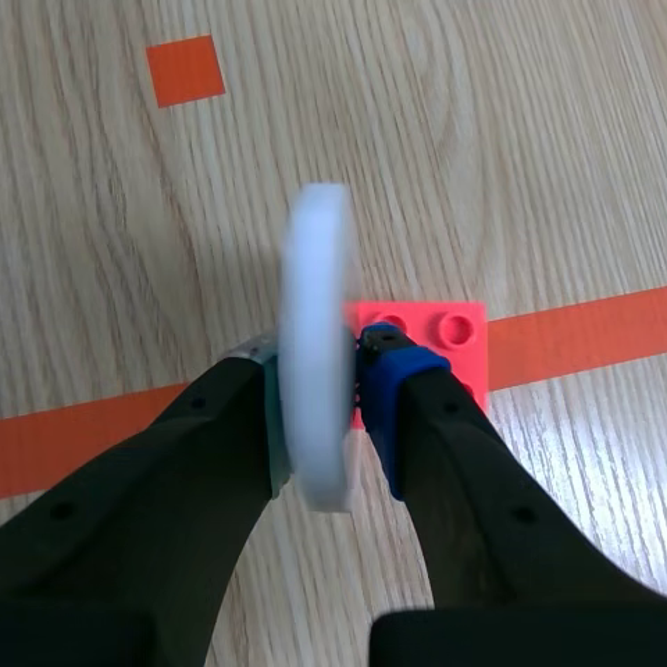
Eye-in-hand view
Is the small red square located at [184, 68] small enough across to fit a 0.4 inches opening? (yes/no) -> No.
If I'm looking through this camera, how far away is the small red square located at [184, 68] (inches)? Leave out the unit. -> 6
